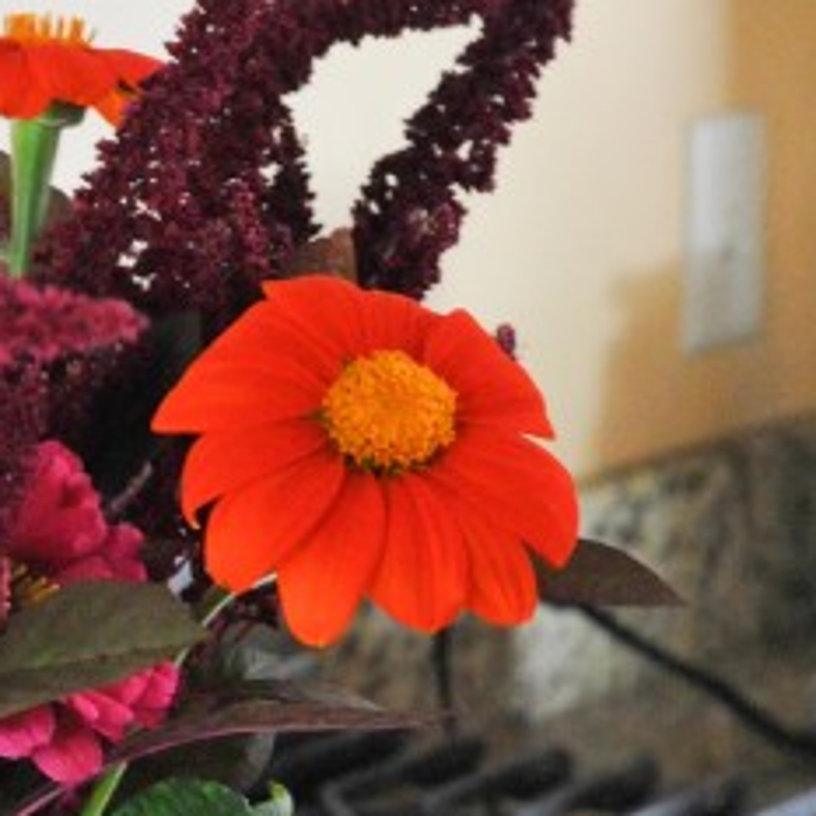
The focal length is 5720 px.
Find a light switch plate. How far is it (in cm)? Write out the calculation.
Position in the image: (726, 232)
Opposite edges: (719, 344), (730, 113)
Size in the image = sqrt((730 - 719)**2 + (344 - 113)**2) = 231 px
Real size ~ 11.9 cm
Depth = focal length * real size / size in the image = 5720 * 11.9 / 231 = 294.7 cm
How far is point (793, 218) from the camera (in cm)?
302.6
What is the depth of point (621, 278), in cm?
286.0
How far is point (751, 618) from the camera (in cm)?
292.2
